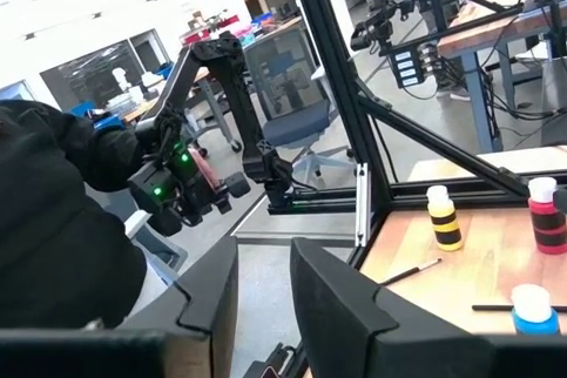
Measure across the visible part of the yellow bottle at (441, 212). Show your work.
Physical size: about 10.3 cm
Endpoints: (434, 185), (452, 250)
Size in the image = sqrt((452 - 434)^2 + (250 - 185)^2) = 67 px
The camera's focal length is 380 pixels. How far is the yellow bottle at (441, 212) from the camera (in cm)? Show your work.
Distance from the camera = focal length * physical size / size in the image = 380 * 10.3 / 67 = 58.4 cm
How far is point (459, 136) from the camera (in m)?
2.481
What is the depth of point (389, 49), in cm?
183.9
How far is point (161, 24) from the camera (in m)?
5.207
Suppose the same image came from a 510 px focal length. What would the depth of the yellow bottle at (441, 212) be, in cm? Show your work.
Distance from the camera = focal length * physical size / size in the image = 510 * 10.3 / 67 = 78.4 cm
